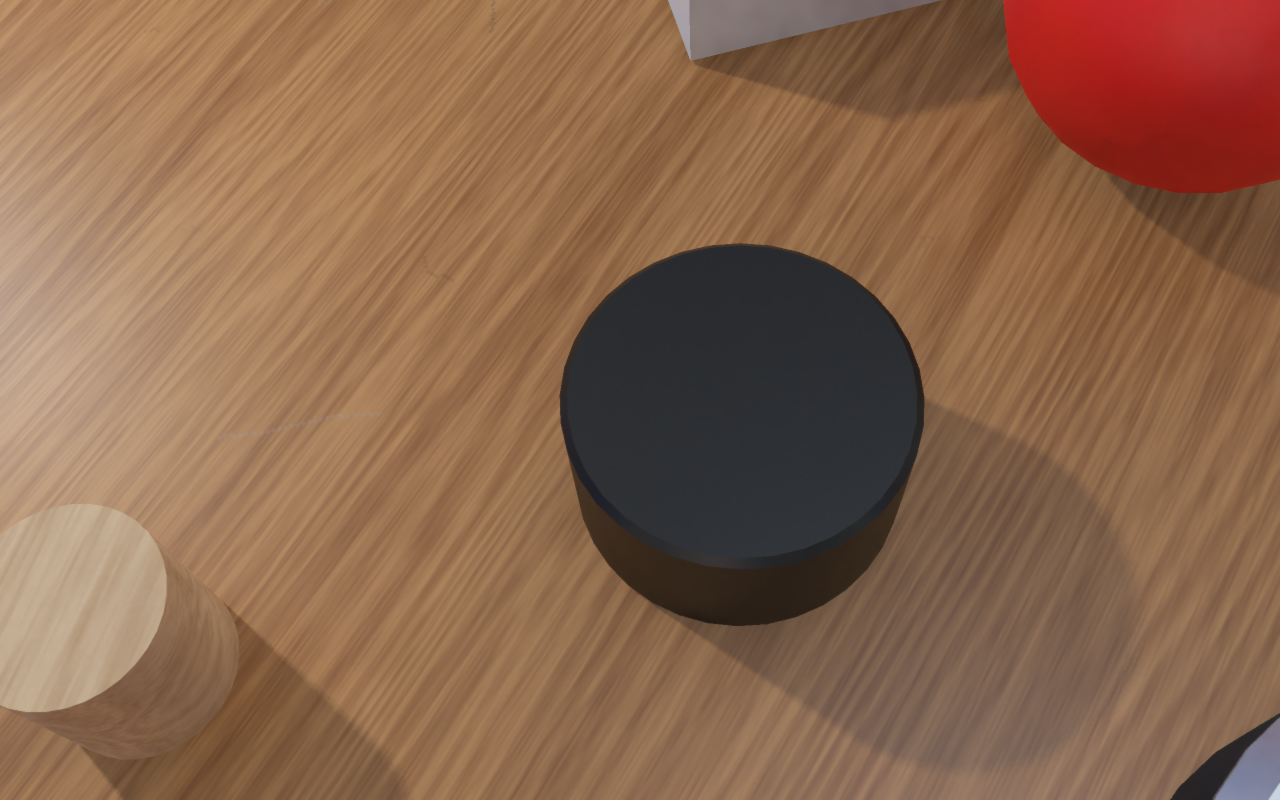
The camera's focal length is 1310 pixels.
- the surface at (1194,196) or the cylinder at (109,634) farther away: The surface at (1194,196).
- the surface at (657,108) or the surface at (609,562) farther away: The surface at (657,108).
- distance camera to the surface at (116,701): 17 cm.
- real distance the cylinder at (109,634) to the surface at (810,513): 9 cm.
